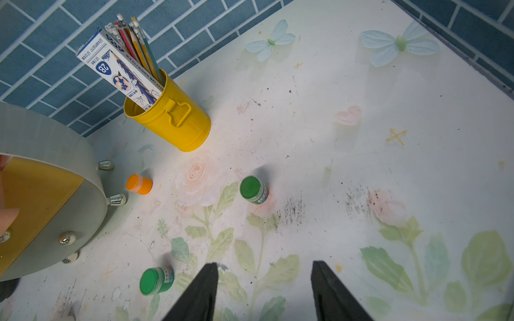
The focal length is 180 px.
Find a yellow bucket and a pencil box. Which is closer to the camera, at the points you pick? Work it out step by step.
Yellow bucket: at (175, 118), depth: about 31.0 cm
Pencil box: at (102, 54), depth: about 24.4 cm
Comparison: 24.4 < 31.0
Closer: pencil box
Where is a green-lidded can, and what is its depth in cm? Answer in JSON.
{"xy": [158, 278], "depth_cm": 26.7}
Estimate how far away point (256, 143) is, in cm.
32.4
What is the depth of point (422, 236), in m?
0.196
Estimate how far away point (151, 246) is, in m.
0.333
